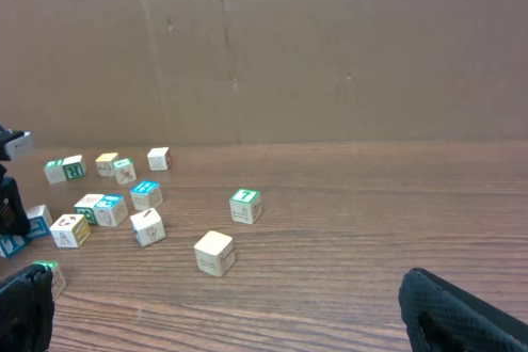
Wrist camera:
If an outpainting tool extended the scene outward past the pretzel-marked block located at (69, 228), away from the pale cube located at (213, 249), which border would grow, left or right?
Answer:
Left
From the camera's view, the space between the pretzel-marked block located at (69, 228) and the pale cube located at (213, 249) lies on which side of the pretzel-marked block located at (69, 228), right or left?
Answer:
Right
If you had to point to where the soccer-ball block located at (109, 208) isn't, would you point left or right of centre?
Answer:
Right
For the slowest grab of the soccer-ball block located at (109, 208), should the gripper parked at the right or left edge of the picture be used?
Answer:
Right
